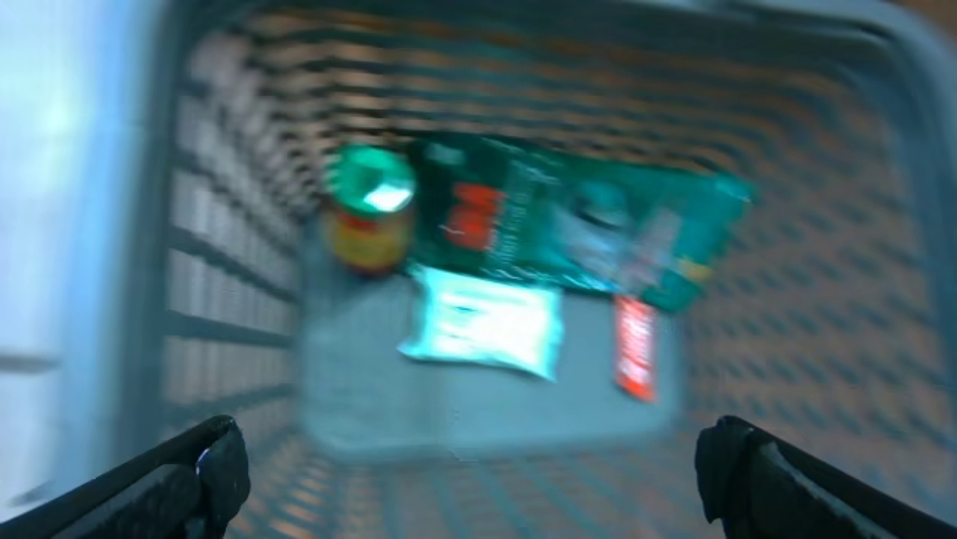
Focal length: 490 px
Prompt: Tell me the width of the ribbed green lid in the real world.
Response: Around 4.9 centimeters, I'd say.

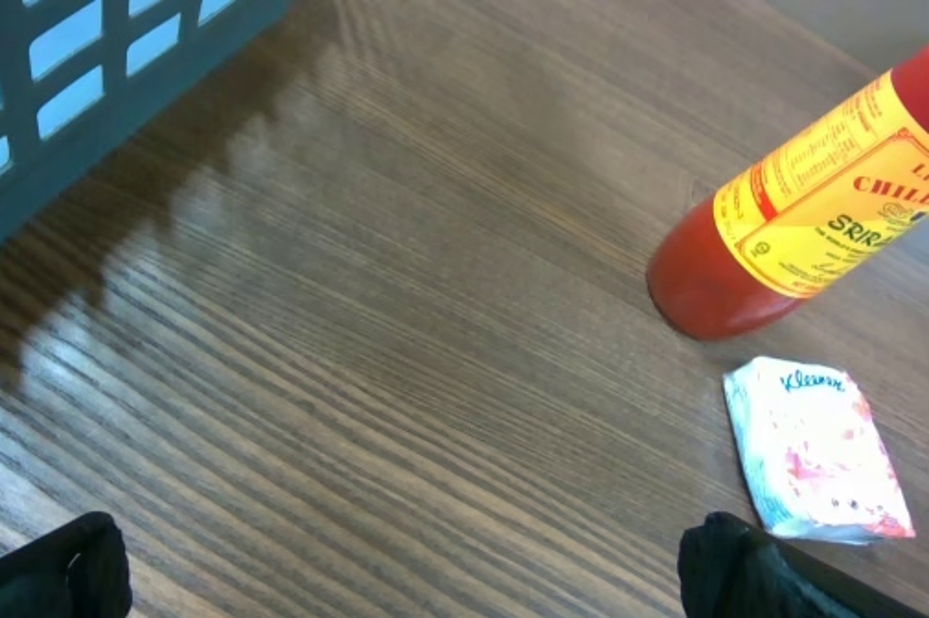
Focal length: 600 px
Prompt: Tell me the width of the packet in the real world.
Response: Around 5.8 centimeters, I'd say.

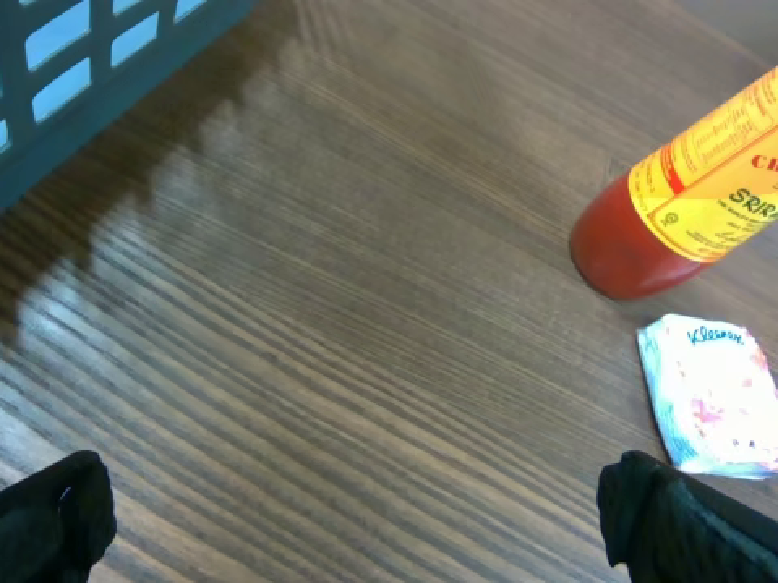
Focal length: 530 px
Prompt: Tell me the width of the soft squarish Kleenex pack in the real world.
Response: Around 5.8 centimeters, I'd say.

